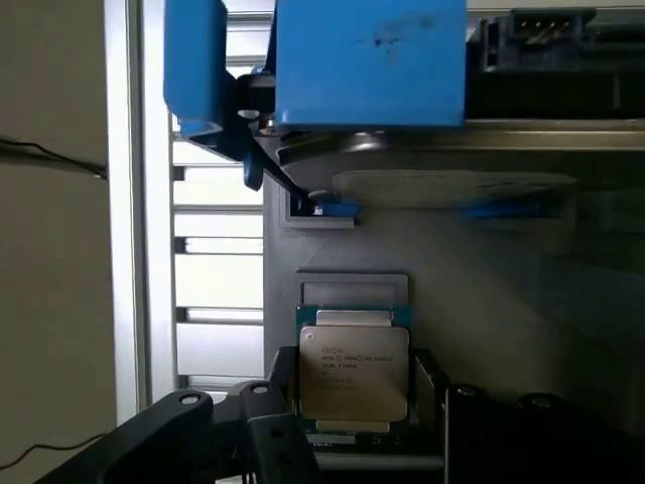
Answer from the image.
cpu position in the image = (352,371)
